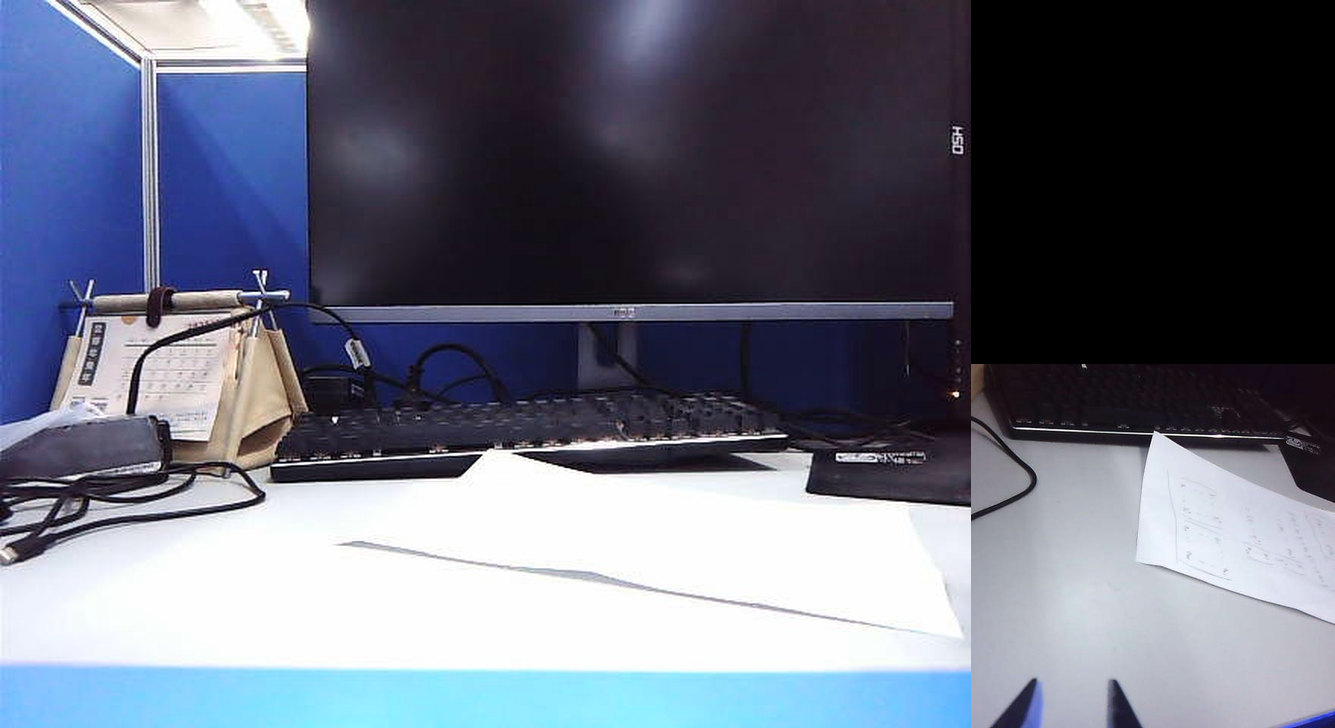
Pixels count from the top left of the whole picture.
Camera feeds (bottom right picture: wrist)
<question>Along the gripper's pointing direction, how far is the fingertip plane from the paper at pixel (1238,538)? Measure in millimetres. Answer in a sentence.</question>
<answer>Ignoring sideways offset, the paper at pixel (1238,538) is ahead of the fingertips along the gripper's axis by 256 mm.</answer>
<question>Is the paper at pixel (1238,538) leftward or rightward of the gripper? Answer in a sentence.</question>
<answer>In the photo, the paper at pixel (1238,538) is found to the right of the gripper.</answer>
